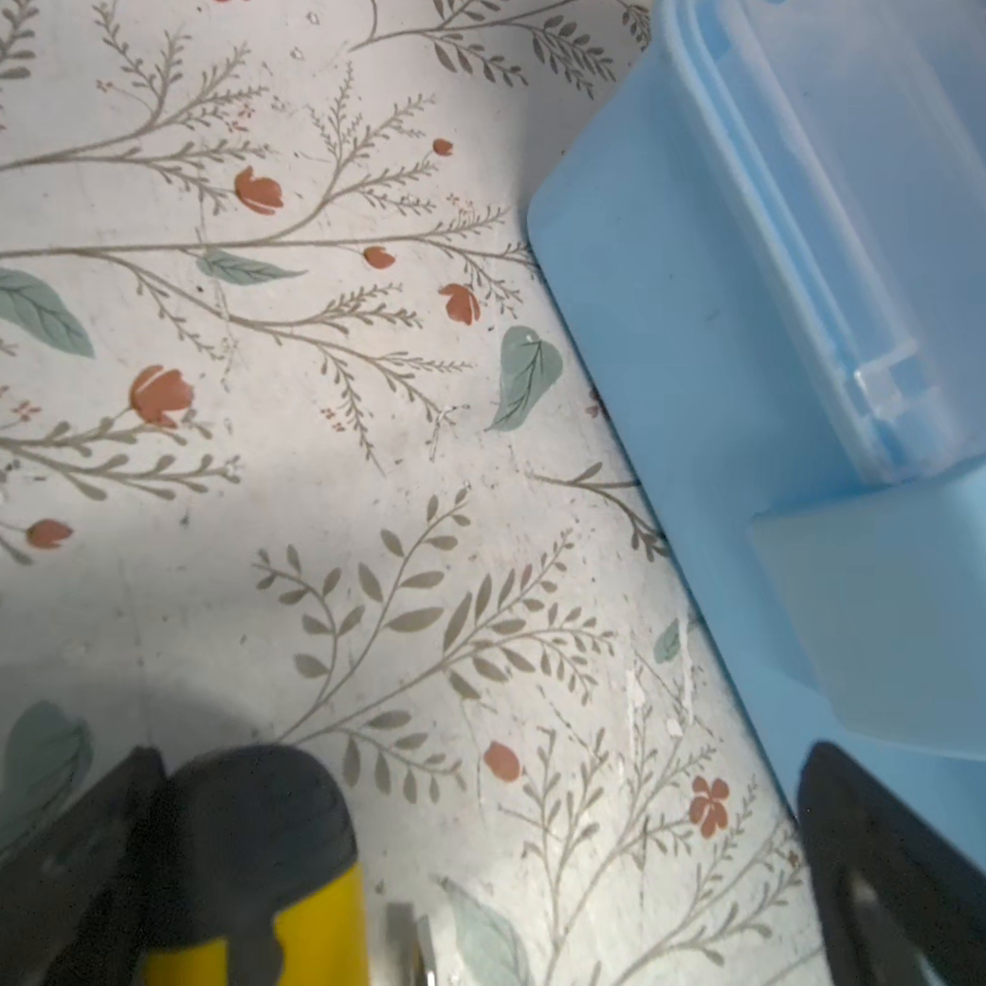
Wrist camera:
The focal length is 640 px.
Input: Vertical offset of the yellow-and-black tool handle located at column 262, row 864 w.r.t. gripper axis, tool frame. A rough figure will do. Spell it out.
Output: six millimetres down
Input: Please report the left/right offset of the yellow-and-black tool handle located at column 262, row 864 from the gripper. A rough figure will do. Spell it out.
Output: thirty-one millimetres left
